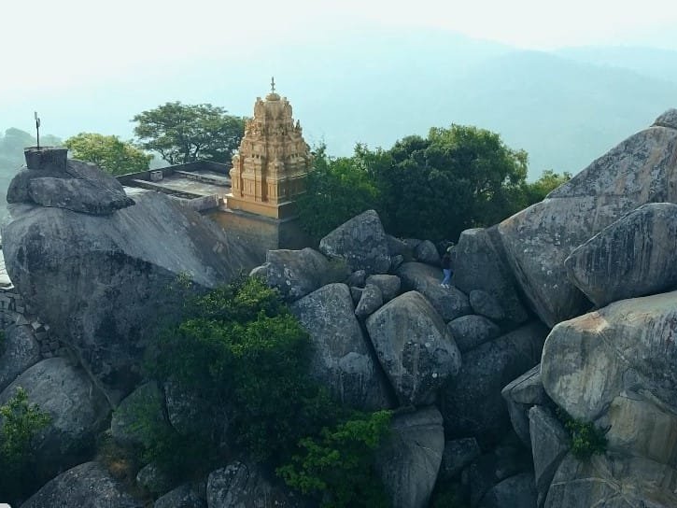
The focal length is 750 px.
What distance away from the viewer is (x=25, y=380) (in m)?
18.1

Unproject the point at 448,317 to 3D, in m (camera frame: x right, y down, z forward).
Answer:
(2.67, 1.53, 18.37)

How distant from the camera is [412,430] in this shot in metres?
16.6

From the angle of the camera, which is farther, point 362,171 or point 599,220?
point 362,171

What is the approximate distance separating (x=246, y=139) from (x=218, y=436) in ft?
30.0

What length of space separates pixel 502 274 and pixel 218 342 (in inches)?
288

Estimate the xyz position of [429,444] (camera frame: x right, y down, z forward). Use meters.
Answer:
(1.97, 4.16, 16.50)

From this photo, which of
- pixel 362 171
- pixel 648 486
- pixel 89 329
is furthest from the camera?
pixel 362 171

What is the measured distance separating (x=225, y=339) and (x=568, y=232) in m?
8.16

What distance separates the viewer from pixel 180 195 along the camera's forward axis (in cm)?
2427

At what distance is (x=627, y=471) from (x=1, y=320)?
49.8 feet

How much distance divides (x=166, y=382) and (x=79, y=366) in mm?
2889

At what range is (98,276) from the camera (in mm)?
16955

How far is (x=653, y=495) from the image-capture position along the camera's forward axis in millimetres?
14347

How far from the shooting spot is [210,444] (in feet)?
53.7

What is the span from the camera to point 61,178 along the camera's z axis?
17803 mm

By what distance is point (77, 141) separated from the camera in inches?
1212

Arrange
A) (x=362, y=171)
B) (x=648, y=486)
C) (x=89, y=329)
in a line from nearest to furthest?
(x=648, y=486) → (x=89, y=329) → (x=362, y=171)

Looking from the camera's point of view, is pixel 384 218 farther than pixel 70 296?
Yes

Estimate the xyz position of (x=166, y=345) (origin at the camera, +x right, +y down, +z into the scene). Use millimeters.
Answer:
(-3798, 2033, 16530)

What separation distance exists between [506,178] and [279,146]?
6.77 metres

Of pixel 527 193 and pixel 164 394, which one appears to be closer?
pixel 164 394

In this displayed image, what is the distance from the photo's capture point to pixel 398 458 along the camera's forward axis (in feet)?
53.3
